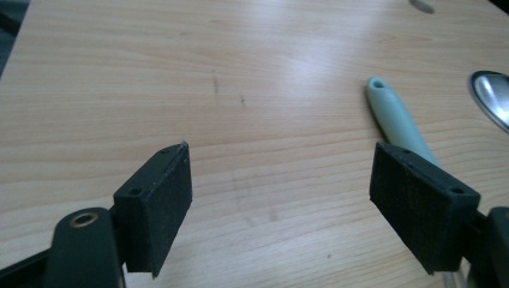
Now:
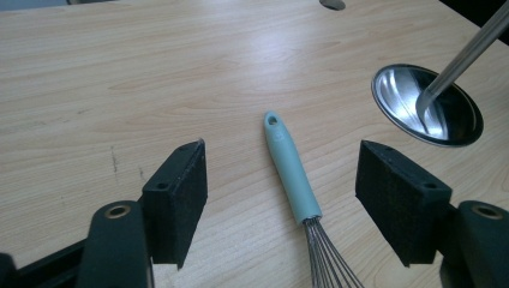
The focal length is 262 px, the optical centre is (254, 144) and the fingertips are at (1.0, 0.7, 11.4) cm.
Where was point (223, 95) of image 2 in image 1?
[322, 55]
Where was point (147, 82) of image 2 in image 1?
[246, 25]
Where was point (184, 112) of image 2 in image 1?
[283, 59]
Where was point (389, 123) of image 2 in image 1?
[489, 121]
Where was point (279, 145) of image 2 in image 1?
[391, 105]
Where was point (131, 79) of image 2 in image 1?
[232, 19]
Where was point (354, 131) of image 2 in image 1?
[454, 119]
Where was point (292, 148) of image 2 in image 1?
[404, 110]
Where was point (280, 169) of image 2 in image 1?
[391, 129]
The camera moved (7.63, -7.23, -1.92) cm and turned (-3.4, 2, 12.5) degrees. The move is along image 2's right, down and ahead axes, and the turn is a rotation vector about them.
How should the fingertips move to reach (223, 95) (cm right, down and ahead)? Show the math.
Same point in image 1: (322, 55)
Lens distortion: small
Without the rotation = (322, 55) rotated by (3.4, -2, -12.5) degrees = (291, 26)
Parallax in y = 26 − 95 = -69 px
Pixels from centre = 26 − 144 = -118 px
Depth = (focal length × move down − pixels from centre × move ahead) ÷ parallax = (262 × (-7.23) − (-118) × (-1.92)) ÷ (-69) = (-1894.26 − 226.56) ÷ (-69) = -2120.82 ÷ (-69) = 30.7 cm
Right of the camera = (x − centre x) × depth ÷ focal length = (223 − 254) × 30.7 ÷ 262 = -3.6 cm
Down from the camera = (y − centre y) × depth ÷ focal length = (95 − 144) × 30.7 ÷ 262 = -5.7 cm
Offset = (right, down, depth) − fingertips = (-3.6, -5.7, 30.7) − (1.0, 0.7, 11.4) = (-4.6, -6.4, 19.3) cm
Between the fingers? no
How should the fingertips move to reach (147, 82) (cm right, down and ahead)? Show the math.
Same point in image 1: (246, 25)
Lens distortion: small
Without the rotation = (246, 25) rotated by (3.4, -2, -12.5) degrees = (208, 11)
Parallax in y = 11 − 82 = -71 px
Pixels from centre = 11 − 144 = -133 px
Depth = (focal length × move down − pixels from centre × move ahead) ÷ parallax = (262 × (-7.23) − (-133) × (-1.92)) ÷ (-71) = (-1894.26 − 255.36) ÷ (-71) = -2149.62 ÷ (-71) = 30.3 cm
Right of the camera ≈ -12.6 cm
Down from the camera ≈ -7.2 cm
Offset = (right, down, depth) − fingertips = (-12.6, -7.2, 30.3) − (1.0, 0.7, 11.4) = (-13.6, -7.9, 18.9) cm
Between the fingers? no
